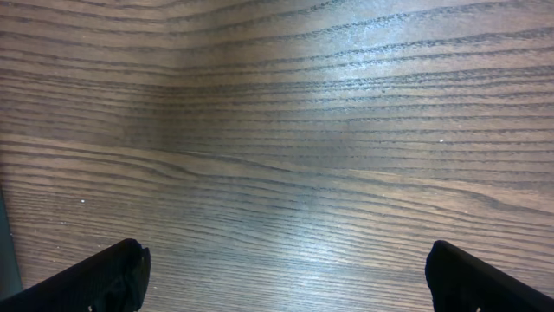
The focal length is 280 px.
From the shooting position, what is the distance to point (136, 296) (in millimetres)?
91

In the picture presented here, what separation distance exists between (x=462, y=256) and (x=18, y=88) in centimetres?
23.8

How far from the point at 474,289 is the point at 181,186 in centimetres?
16.2

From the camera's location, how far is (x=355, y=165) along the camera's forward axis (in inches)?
6.95

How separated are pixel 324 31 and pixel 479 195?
14.3 cm

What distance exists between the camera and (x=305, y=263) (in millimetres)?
202

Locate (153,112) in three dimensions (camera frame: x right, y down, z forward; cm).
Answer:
(-7.6, -2.7, 17.0)

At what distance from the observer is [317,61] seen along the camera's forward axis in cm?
15.7

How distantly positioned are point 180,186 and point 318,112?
0.332ft

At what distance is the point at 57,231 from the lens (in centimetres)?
20.1

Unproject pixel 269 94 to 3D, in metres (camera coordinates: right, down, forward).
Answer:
(-0.005, -0.036, 0.164)

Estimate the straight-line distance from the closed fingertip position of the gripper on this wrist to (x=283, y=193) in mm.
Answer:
90

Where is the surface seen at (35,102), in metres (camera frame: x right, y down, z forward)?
(-0.149, -0.033, 0.171)

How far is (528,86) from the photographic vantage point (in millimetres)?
157

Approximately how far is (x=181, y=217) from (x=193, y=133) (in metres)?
0.061

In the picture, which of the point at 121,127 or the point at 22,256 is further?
the point at 22,256

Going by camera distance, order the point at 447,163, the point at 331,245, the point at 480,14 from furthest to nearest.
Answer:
the point at 331,245 → the point at 447,163 → the point at 480,14

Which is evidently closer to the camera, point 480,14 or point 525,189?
point 480,14

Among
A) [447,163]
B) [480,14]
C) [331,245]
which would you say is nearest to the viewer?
[480,14]

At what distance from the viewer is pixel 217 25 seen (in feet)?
0.502

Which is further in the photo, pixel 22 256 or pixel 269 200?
pixel 22 256

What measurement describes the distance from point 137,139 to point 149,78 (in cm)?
3.9

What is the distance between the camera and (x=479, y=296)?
0.070 m

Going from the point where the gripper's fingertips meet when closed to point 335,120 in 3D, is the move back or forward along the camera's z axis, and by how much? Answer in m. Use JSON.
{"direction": "forward", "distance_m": 0.073}

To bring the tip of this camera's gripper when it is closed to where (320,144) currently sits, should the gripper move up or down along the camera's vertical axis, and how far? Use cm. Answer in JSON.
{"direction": "up", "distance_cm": 4.1}

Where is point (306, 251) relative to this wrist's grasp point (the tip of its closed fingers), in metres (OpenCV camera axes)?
(0.021, 0.034, 0.104)

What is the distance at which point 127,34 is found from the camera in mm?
156
